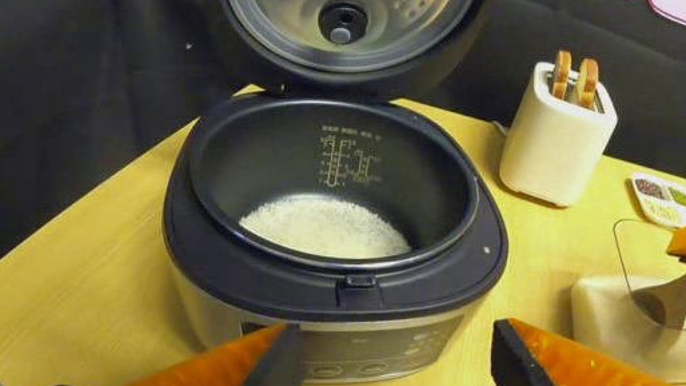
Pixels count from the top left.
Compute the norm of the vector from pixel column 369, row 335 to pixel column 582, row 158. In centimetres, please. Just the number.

42.2

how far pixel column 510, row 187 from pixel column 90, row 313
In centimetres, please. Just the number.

53.7

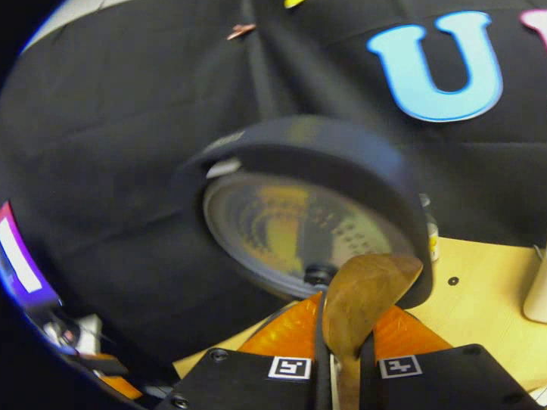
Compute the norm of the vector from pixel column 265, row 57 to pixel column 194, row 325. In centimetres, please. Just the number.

132.7

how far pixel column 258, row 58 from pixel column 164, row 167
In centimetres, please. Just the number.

63.9

